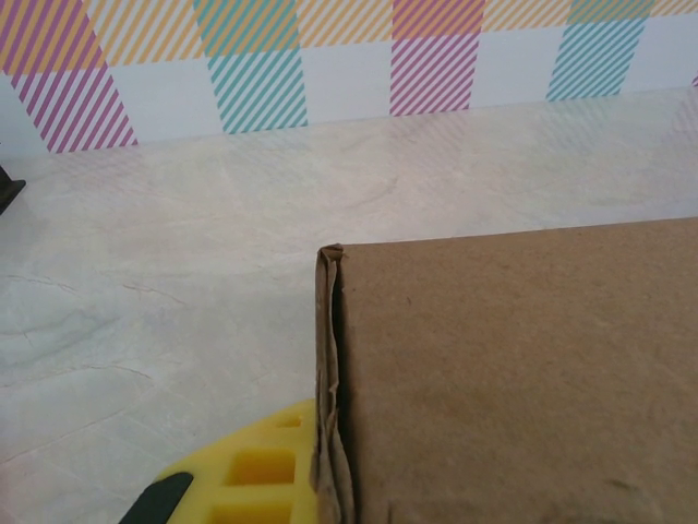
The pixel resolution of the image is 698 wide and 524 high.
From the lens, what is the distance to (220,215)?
0.344 m

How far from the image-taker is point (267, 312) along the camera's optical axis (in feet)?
0.882

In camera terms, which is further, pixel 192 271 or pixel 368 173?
pixel 368 173

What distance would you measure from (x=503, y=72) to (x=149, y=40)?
34.4cm

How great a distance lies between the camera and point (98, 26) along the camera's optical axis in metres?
0.362

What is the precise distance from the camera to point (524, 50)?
42.9 centimetres

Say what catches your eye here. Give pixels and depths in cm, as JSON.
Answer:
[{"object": "checked wall", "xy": [327, 55], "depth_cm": 40.5}]

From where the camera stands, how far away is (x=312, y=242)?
315mm

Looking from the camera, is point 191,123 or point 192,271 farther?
point 191,123

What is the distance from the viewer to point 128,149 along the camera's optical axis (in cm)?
42.9

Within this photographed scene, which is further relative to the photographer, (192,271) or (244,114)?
(244,114)

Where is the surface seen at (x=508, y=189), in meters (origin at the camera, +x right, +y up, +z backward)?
(0.137, 0.061, -0.353)

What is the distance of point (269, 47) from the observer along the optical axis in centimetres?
39.3

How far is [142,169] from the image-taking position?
1.311 ft

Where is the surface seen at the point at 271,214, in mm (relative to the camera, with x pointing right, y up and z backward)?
(-57, 39, -343)

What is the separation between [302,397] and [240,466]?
166mm

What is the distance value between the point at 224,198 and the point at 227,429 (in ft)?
0.674

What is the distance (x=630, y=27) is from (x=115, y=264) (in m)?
0.530
